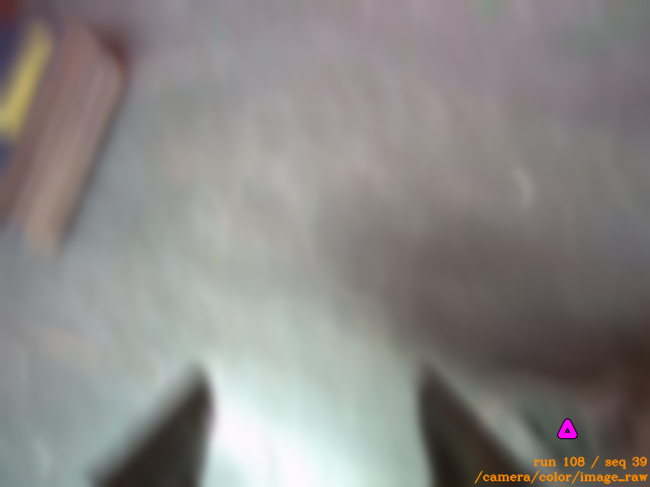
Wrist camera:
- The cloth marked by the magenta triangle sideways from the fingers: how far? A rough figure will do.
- 13 cm right or so.
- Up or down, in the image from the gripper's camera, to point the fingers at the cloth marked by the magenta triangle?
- Down, in the camera frame.
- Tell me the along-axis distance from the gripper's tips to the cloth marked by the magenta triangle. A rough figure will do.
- That'd be 2 cm.
